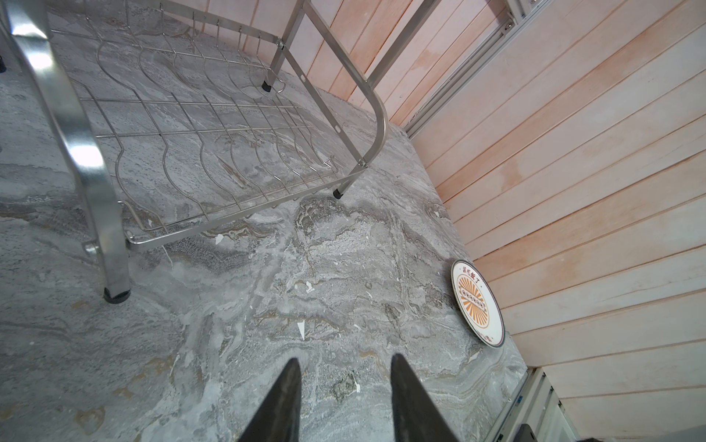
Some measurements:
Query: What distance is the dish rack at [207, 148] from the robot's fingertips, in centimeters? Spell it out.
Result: Thirty-two centimetres.
